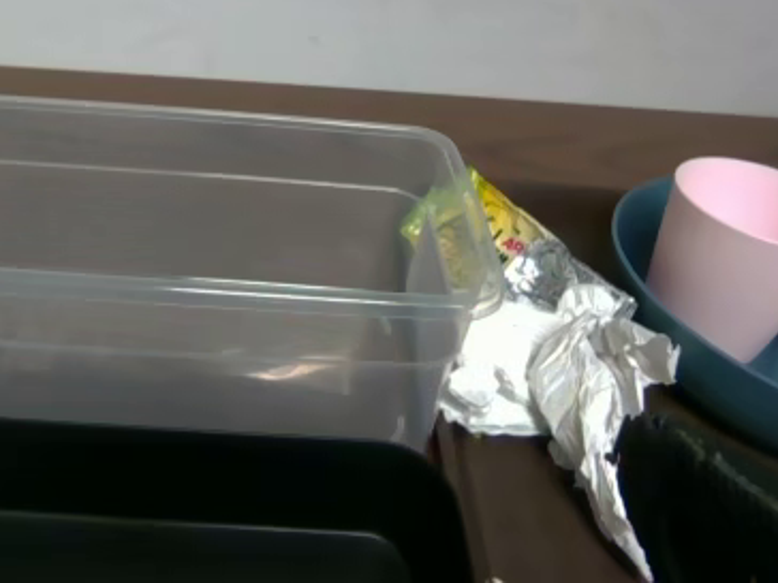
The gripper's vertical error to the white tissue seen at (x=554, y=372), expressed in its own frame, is 0.11m down.
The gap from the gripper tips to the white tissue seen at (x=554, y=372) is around 0.22m.
